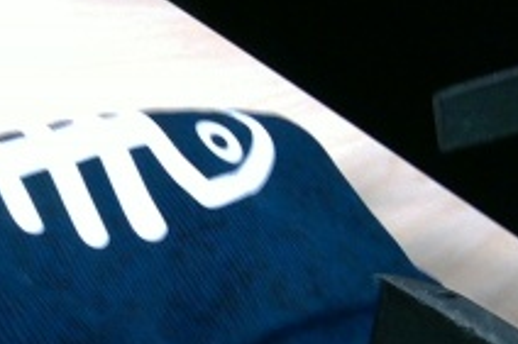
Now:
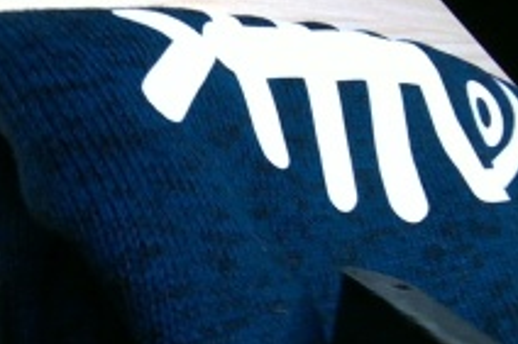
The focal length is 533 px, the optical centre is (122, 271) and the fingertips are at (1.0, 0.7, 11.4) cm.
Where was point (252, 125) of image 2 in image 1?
[8, 211]
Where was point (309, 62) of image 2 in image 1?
[50, 155]
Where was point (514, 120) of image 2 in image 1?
[253, 138]
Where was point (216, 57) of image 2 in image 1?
out of view
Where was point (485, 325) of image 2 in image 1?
[224, 291]
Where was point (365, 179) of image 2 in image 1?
[111, 220]
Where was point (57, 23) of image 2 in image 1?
out of view
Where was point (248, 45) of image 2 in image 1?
[2, 157]
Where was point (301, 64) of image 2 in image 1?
[44, 159]
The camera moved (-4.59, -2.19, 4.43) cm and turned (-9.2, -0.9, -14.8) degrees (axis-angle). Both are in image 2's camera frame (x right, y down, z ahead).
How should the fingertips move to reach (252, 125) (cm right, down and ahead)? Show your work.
Same point in image 1: (8, 211)
Lens distortion: small
Without the rotation = (8, 211) rotated by (9.2, 0.9, 14.8) degrees = (44, 96)
Disparity in x = 44 − 252 = -208 px
Pixels from centre = 44 − 122 = -78 px
Depth = (focal length × move right − pixels from centre × move ahead) ÷ disparity = (533 × (-4.59) − (-78) × 4.43) ÷ (-208) = (-2446.47 − (-345.54)) ÷ (-208) = -2100.93 ÷ (-208) = 10.1 cm
Right of the camera = (x − centre x) × depth ÷ focal length = (252 − 122) × 10.1 ÷ 533 = 2.5 cm
Down from the camera = (y − centre y) × depth ÷ focal length = (125 − 271) × 10.1 ÷ 533 = -2.8 cm
Offset = (right, down, depth) − fingertips = (2.5, -2.8, 10.1) − (1.0, 0.7, 11.4) = (1.5, -3.5, -1.3) cm
Between the fingers? no
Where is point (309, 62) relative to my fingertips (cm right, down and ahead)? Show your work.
Same point in image 1: (50, 155)
Lens distortion: small
Without the rotation = (50, 155) rotated by (9.2, 0.9, 14.8) degrees = (100, 48)
Disparity in x = 100 − 309 = -209 px
Pixels from centre = 100 − 122 = -22 px
Depth = (focal length × move right − pixels from centre × move ahead) ÷ disparity = (533 × (-4.59) − (-22) × 4.43) ÷ (-209) = (-2446.47 − (-97.46)) ÷ (-209) = -2349.01 ÷ (-209) = 11.2 cm
Right of the camera = (x − centre x) × depth ÷ focal length = (309 − 122) × 11.2 ÷ 533 = 3.9 cm
Down from the camera = (y − centre y) × depth ÷ focal length = (62 − 271) × 11.2 ÷ 533 = -4.4 cm
Offset = (right, down, depth) − fingertips = (3.9, -4.4, 11.2) − (1.0, 0.7, 11.4) = (2.9, -5.1, -0.2) cm
Between the fingers? no
